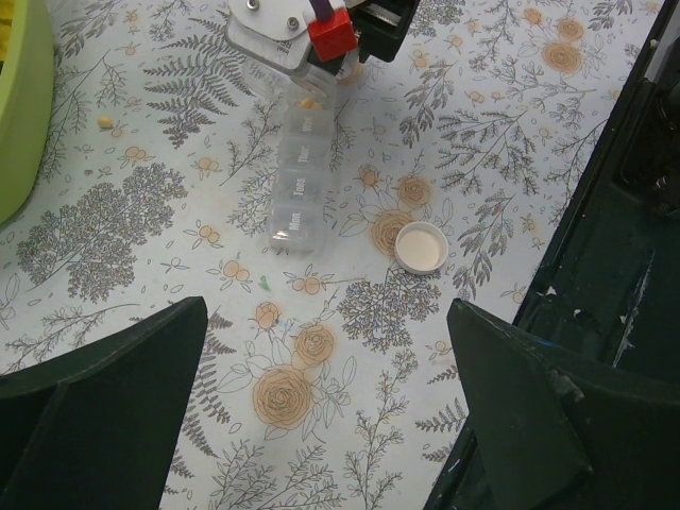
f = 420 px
### For this image, determine the depth of the white bottle cap at 422,248. Answer in millimetres.
Close to 321 mm.

### How much is the width of the white bottle cap at 422,248, in millimetres?
41 mm

